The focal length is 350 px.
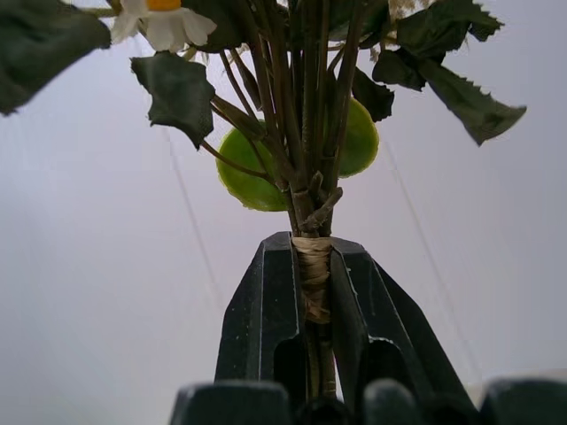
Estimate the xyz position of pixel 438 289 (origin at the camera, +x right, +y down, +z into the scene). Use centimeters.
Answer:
(25.7, 12.4, 55.9)

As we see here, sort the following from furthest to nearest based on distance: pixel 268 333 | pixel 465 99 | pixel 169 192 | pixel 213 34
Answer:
pixel 169 192 > pixel 465 99 > pixel 213 34 > pixel 268 333

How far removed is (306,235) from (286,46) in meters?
0.049

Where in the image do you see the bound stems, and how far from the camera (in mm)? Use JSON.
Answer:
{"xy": [312, 266], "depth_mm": 90}

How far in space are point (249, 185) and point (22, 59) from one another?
0.218ft

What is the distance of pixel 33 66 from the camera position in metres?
0.064

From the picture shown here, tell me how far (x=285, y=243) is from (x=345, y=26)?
0.196 ft

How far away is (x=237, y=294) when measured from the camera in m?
0.073

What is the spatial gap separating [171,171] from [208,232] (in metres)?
0.137

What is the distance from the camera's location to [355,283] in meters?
0.073

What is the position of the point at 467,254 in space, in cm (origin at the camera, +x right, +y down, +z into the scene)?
(29.6, 6.7, 54.4)

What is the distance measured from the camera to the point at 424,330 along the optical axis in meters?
0.066

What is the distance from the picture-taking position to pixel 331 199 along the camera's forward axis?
3.73 inches

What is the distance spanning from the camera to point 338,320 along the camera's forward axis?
0.256ft

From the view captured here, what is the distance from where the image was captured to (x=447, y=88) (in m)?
0.106

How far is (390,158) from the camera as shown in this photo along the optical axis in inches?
22.44

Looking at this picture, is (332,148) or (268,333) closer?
(268,333)

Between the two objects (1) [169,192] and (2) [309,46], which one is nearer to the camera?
(2) [309,46]
